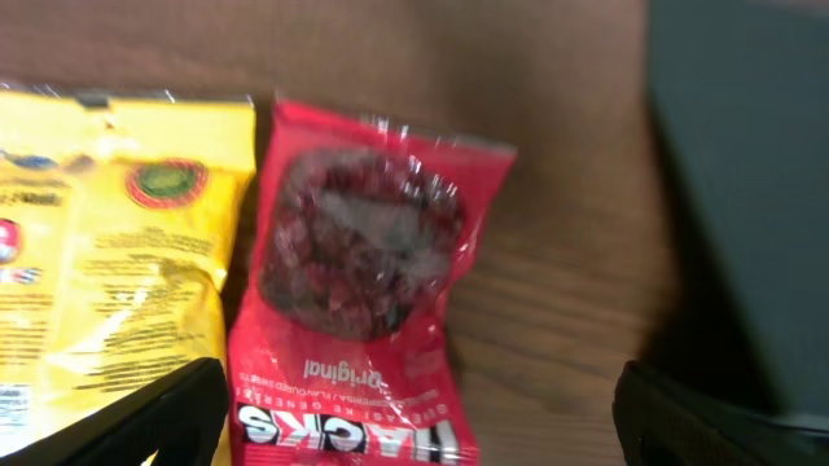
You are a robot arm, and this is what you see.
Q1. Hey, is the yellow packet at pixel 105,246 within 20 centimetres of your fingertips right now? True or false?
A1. true

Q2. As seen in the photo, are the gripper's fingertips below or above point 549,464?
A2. above

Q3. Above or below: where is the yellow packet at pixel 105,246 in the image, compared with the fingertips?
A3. above

